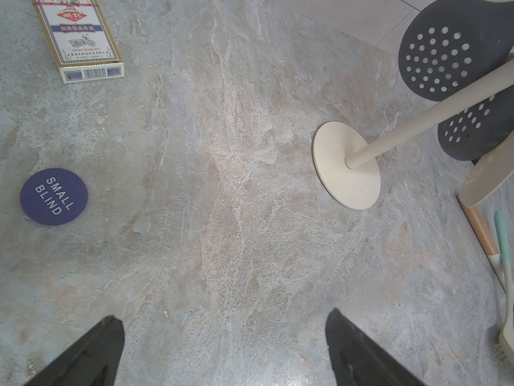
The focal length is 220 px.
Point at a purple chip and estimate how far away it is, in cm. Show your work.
Location: (53, 196)
Opposite edges: (54, 168), (54, 225)
Size in the image = 225 - 168 = 57 px
Actual size: about 4.7 cm
Depth = focal length * actual size / size in the image = 220 * 4.7 / 57 = 18.1 cm
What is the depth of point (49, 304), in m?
0.170
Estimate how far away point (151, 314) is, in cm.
19.4
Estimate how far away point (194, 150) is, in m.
0.254
